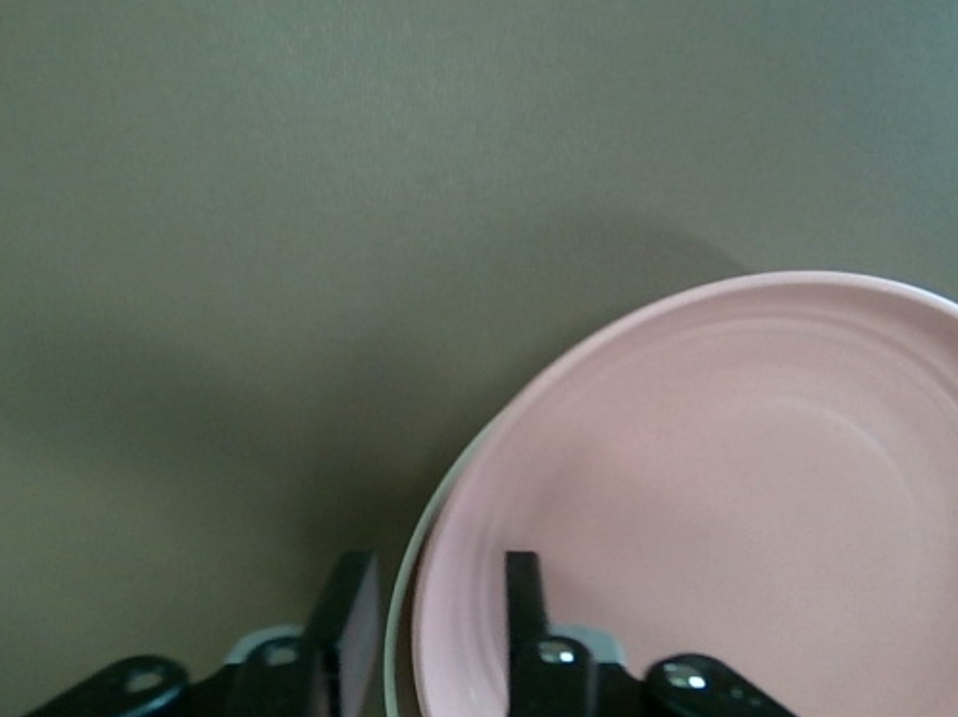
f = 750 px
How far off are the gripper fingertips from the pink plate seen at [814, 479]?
approximately 0.126 m

